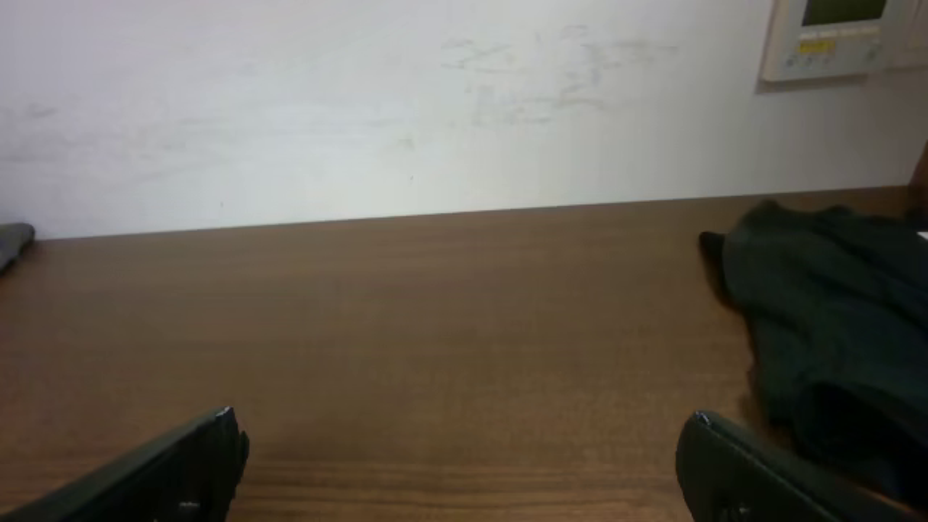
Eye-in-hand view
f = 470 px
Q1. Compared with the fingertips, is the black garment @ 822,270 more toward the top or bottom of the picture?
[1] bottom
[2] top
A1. [2] top

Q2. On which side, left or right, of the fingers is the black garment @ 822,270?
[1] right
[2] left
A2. [1] right

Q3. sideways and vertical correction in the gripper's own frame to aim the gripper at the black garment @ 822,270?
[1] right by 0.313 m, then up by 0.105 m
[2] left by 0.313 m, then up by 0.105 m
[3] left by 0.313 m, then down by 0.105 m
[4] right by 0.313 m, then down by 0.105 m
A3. [4] right by 0.313 m, then down by 0.105 m

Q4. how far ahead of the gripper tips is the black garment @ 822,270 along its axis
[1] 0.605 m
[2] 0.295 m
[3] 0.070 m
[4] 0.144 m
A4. [2] 0.295 m

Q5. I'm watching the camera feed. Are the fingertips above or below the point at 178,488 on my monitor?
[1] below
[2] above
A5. [2] above

